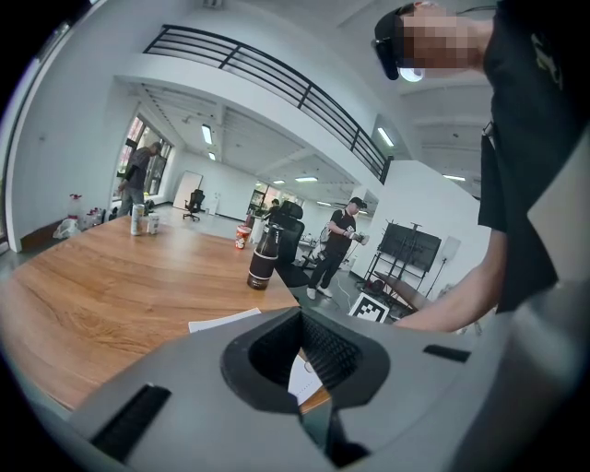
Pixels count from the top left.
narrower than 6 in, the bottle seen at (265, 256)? Yep.
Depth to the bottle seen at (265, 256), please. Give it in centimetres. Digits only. 48.1
